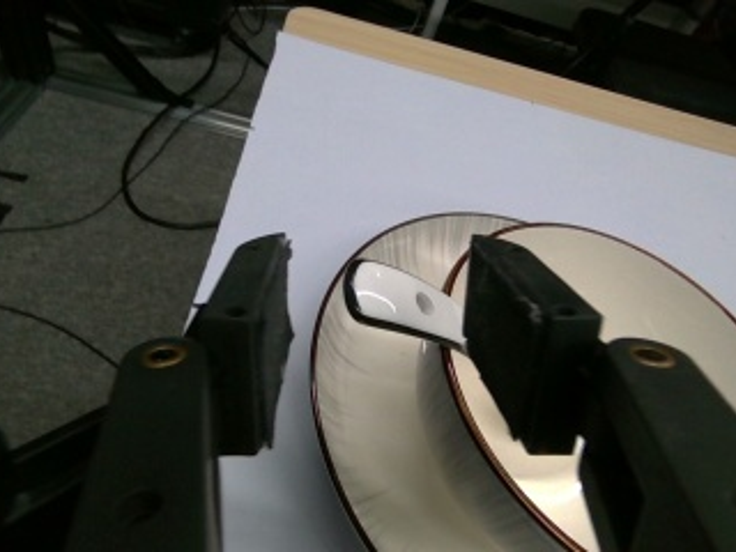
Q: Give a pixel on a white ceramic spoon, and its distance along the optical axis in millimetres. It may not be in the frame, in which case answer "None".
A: 408,307, 124 mm
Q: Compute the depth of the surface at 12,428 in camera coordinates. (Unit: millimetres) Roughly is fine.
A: 737 mm
